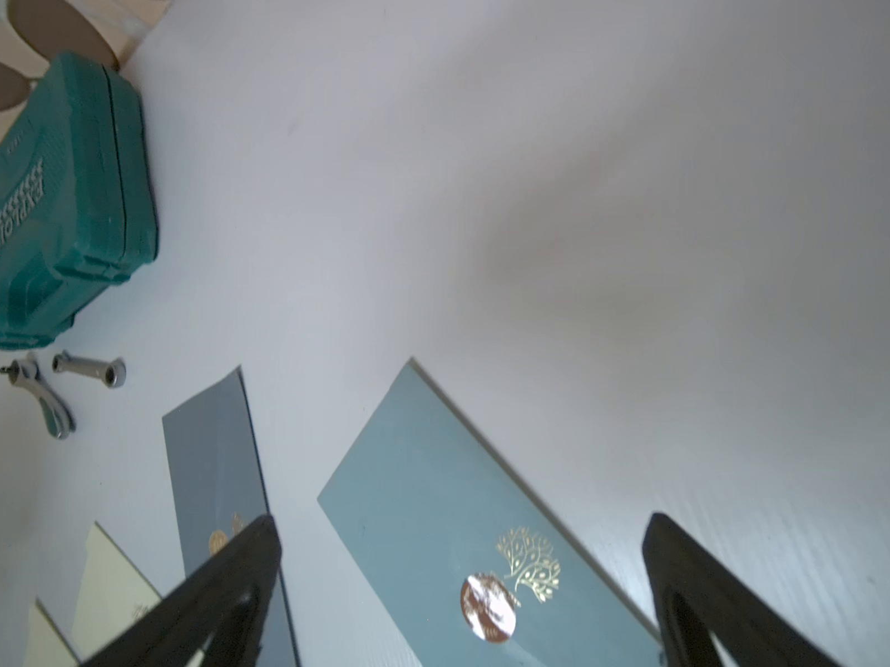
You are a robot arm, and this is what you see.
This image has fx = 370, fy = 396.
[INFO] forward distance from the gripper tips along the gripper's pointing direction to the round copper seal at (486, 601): 0.049 m.
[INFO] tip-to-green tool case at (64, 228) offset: 0.329 m to the left, 0.018 m up, 0.247 m forward.
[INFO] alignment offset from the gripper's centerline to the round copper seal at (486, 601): 0.014 m to the right, 0.112 m down.
